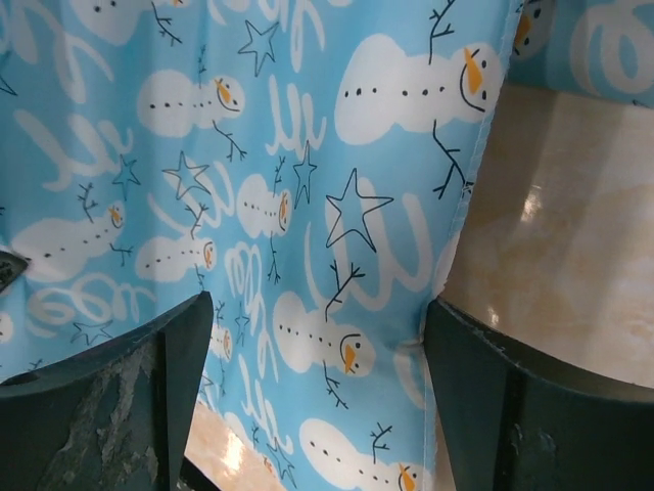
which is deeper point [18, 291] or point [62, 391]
Point [18, 291].

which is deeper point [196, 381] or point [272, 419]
Point [272, 419].

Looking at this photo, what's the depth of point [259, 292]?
18.9 centimetres.

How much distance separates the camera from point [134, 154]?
20.3 centimetres.

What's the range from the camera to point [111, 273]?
21.4 centimetres.

